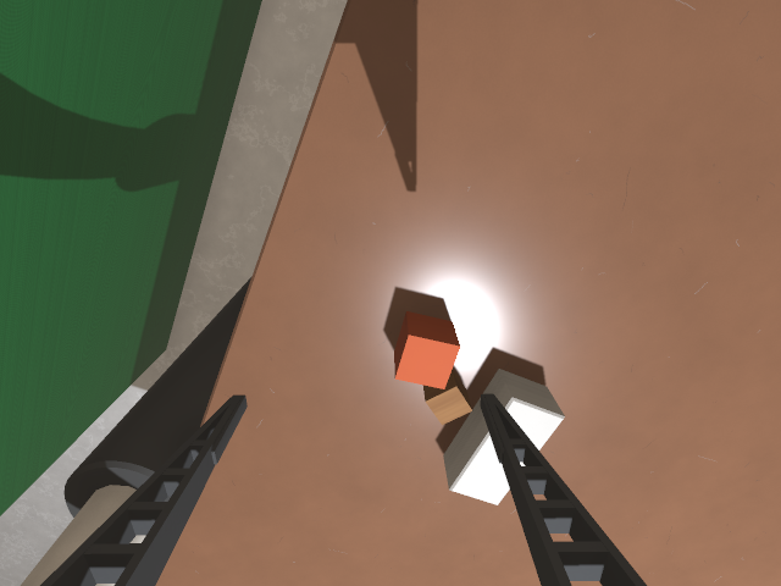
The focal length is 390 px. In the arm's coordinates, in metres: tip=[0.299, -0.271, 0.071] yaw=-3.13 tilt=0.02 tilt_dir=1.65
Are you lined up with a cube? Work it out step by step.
Cube: pixel (426, 350)
Going straight down, the gripper lands at: (373, 290)
Gap right in the image ≈ 0.032 m
Gap up in the image ≈ -0.025 m
Image right, in the arm's axes = (cos(yaw), sin(yaw)) = (cos(-3.13), sin(-3.13)) = (-1.000, -0.012)
Image up, in the arm's axes = (-sin(yaw), cos(yaw)) = (0.012, -1.000)
Move = gap right * image right + gap up * image up = 0.032 * (-1.000, -0.012) + (-0.025) * (0.012, -1.000) = (-0.032, 0.025) m
New position = tip + move = (0.299, -0.271) + (-0.032, 0.025) = (0.267, -0.246) m
Length of the move = sqrt((-0.032)^2 + 0.025^2) = 0.041 m
Lined up (within 0.02 m)? 0.041 >= 0.02, so no
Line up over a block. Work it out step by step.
Block: pixel (475, 443)
Going straight down, the gripper lands at: (373, 290)
Gap right in the image ≈ 0.067 m
Gap up in the image ≈ -0.100 m
Image right, in the arm's axes = (cos(yaw), sin(yaw)) = (cos(-3.13), sin(-3.13)) = (-1.000, -0.012)
Image up, in the arm's axes = (-sin(yaw), cos(yaw)) = (0.012, -1.000)
Move = gap right * image right + gap up * image up = 0.067 * (-1.000, -0.012) + (-0.100) * (0.012, -1.000) = (-0.068, 0.099) m
New position = tip + move = (0.299, -0.271) + (-0.068, 0.099) = (0.231, -0.172) m
Length of the move = sqrt((-0.068)^2 + 0.099^2) = 0.120 m
Lined up to begin with (within 0.02 m)? 0.120 >= 0.02, so no
